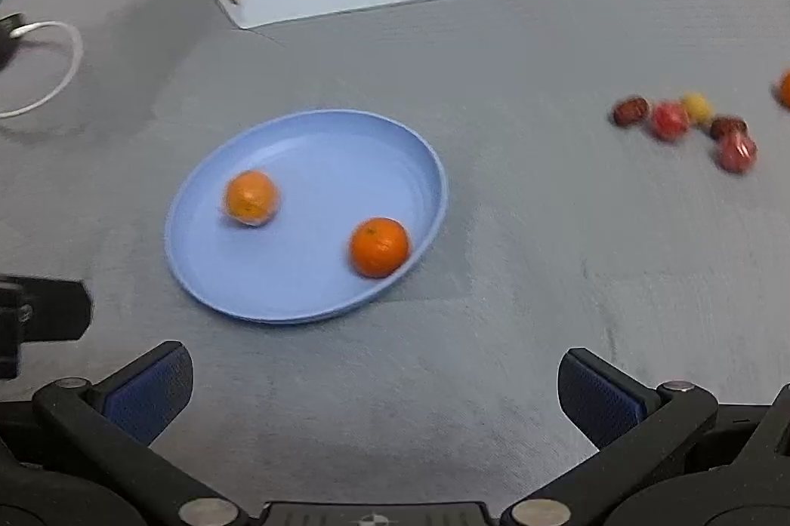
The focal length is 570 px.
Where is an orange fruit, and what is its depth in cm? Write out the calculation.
Position in the image: (379, 247)
Opposite edges: (379, 218), (379, 278)
Apparent size = 278 - 218 = 60 px
Actual size ≈ 3.7 cm
Depth = focal length · actual size / apparent size = 570 · 3.7 / 60 = 35.1 cm
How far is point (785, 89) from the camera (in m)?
0.404
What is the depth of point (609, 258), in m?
0.342
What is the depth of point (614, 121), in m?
0.430
